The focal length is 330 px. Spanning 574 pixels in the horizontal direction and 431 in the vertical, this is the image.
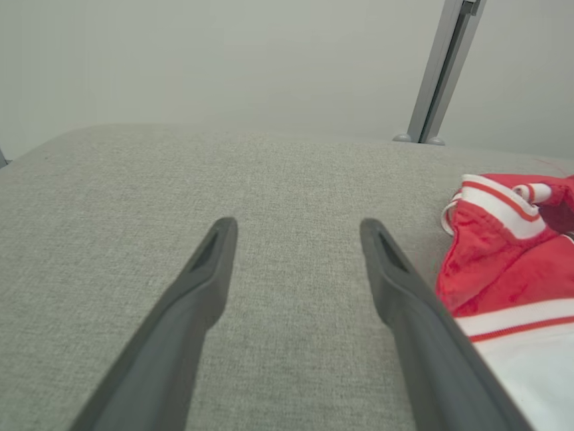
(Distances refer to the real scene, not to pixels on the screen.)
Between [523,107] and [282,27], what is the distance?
1.620 feet

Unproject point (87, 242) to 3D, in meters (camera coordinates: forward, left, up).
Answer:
(0.218, 0.130, -0.017)

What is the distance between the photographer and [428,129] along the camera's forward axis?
2.191 ft

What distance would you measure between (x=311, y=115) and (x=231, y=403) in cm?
60.8

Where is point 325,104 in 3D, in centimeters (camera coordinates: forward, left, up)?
(65.2, -7.7, 22.6)

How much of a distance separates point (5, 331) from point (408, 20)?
646 mm

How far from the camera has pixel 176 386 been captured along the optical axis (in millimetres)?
65

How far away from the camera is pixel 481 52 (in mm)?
554

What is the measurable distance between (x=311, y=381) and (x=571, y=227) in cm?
18.9

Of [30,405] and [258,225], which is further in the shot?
[258,225]

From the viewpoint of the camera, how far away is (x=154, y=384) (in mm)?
61

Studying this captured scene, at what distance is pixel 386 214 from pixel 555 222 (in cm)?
10.8

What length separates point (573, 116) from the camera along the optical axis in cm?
59.3

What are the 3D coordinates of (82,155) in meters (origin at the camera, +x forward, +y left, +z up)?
(0.322, 0.198, 0.059)

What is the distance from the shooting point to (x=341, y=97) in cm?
63.9

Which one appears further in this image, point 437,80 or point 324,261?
point 437,80

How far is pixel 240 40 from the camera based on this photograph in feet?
1.962

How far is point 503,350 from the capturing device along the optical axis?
0.148 meters

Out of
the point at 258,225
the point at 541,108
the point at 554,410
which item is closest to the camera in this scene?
the point at 554,410

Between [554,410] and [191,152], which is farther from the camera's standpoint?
[191,152]

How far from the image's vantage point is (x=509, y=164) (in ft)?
1.069

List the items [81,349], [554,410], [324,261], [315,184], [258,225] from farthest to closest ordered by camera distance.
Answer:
[315,184]
[258,225]
[324,261]
[81,349]
[554,410]

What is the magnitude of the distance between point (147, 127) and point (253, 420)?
35.7 centimetres
